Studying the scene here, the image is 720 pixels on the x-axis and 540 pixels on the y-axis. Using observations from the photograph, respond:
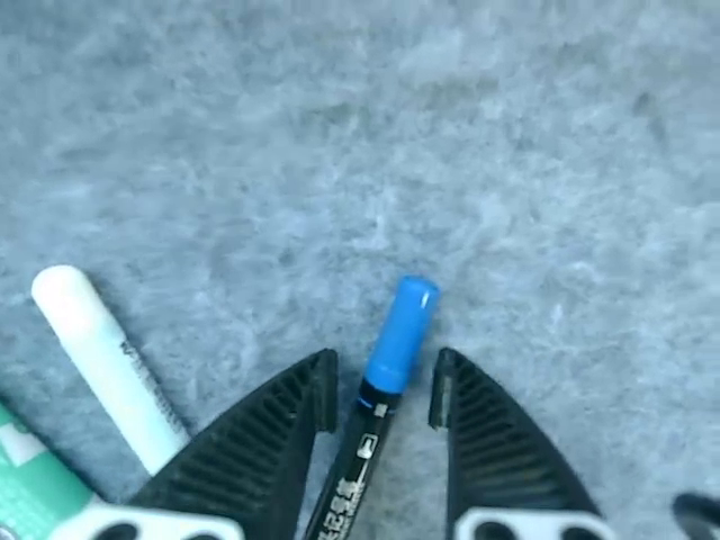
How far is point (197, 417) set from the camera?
13.1 centimetres

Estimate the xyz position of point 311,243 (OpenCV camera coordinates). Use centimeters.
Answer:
(-1.4, -0.6, 11.4)

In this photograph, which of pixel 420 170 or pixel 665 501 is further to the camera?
pixel 665 501

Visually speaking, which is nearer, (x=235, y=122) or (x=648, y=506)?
(x=235, y=122)

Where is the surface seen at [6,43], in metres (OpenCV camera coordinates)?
(-0.076, -0.047, 0.104)

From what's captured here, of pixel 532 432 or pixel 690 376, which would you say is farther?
pixel 690 376

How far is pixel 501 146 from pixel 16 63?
4.03 inches

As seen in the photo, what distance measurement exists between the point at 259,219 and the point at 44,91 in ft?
0.169

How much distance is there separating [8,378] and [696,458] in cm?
17.6

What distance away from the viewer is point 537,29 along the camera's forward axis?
0.097m

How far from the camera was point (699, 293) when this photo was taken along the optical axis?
0.112 m

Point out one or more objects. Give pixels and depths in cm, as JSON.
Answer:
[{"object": "blue cap", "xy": [399, 326], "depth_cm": 11.2}, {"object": "white pen", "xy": [101, 360], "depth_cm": 11.6}]

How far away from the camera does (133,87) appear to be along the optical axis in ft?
0.346

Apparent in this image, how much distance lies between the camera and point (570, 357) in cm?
11.9

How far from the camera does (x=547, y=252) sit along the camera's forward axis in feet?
0.364

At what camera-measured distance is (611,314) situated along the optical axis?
11.5 centimetres

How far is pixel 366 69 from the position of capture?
0.102 meters

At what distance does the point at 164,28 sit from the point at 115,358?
0.072 meters
